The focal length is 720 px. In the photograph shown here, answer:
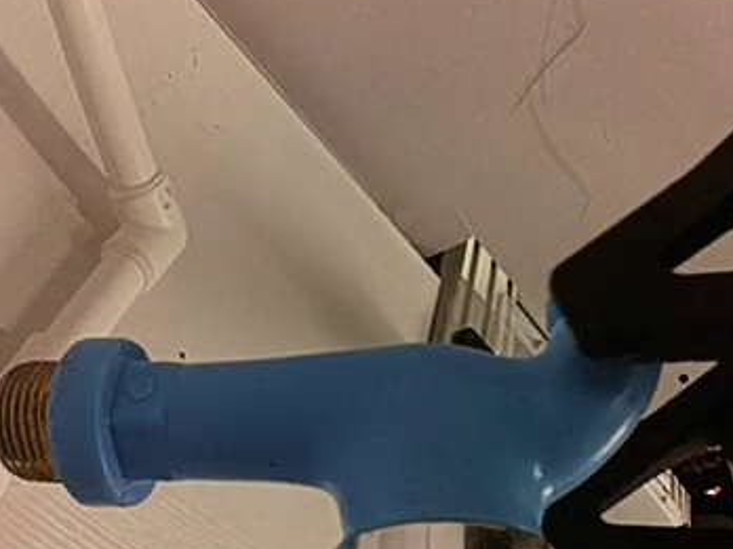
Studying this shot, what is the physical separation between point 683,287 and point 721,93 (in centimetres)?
48.7

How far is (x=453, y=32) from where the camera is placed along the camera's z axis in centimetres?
51.3

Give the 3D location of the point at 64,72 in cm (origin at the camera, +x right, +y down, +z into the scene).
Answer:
(-17.9, -11.7, 38.6)

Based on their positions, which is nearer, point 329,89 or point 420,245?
point 329,89

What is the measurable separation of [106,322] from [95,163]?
0.337 feet

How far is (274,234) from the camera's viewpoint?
19.09 inches

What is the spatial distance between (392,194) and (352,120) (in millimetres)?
79

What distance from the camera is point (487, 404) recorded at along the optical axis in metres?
0.091

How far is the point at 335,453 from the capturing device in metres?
0.090

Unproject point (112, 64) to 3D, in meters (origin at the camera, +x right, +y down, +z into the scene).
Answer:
(-0.123, -0.100, 0.321)

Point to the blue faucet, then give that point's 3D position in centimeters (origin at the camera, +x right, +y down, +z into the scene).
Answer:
[409,434], at (0.5, 2.0, 8.7)

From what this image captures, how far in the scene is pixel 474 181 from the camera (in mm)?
599

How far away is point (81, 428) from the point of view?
0.303 feet

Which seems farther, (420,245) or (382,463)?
(420,245)

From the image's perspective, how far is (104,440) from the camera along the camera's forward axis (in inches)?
3.68

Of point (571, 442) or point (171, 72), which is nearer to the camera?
point (571, 442)

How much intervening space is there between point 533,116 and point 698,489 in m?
0.690

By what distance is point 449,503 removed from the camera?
79mm
